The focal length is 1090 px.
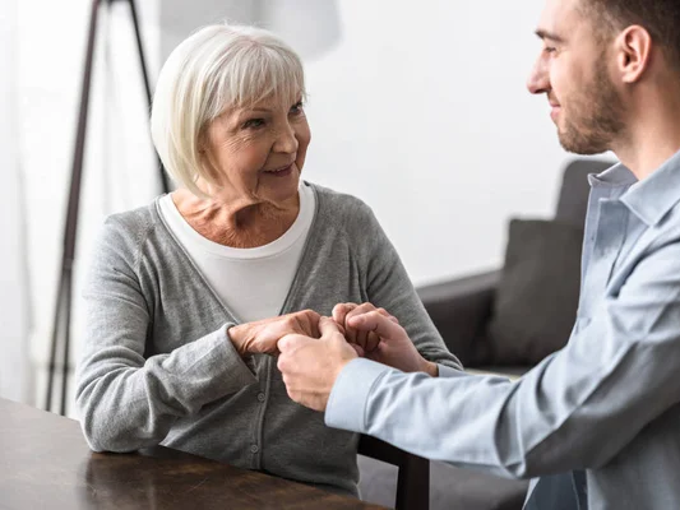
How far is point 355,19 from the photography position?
4339 mm

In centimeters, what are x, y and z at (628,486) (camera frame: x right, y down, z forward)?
(36, 29, 134)

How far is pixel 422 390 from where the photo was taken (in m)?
1.34

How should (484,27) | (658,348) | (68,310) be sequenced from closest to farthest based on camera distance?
(658,348)
(68,310)
(484,27)

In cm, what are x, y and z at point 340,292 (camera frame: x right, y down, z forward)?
(0, 7, 190)

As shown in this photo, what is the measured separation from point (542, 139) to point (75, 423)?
258cm

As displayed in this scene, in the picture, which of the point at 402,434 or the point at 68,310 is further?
the point at 68,310

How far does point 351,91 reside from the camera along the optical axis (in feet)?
14.5

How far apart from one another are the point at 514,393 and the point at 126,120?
2775 millimetres

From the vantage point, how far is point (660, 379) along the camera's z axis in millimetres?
1237

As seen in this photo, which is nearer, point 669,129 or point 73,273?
point 669,129

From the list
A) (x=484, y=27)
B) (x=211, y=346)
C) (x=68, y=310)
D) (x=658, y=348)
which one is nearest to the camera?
(x=658, y=348)

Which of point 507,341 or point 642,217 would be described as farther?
point 507,341

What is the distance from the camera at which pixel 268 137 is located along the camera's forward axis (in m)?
1.86

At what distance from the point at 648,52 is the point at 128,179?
2.74 m

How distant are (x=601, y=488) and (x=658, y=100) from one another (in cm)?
50

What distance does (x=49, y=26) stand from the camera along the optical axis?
341cm

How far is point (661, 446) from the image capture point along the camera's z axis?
1.32 m

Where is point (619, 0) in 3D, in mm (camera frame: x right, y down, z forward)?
(351, -320, 1363)

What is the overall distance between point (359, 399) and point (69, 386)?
2530mm

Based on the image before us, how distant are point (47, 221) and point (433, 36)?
1616 millimetres

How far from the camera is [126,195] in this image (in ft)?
12.6

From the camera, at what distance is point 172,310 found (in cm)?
184
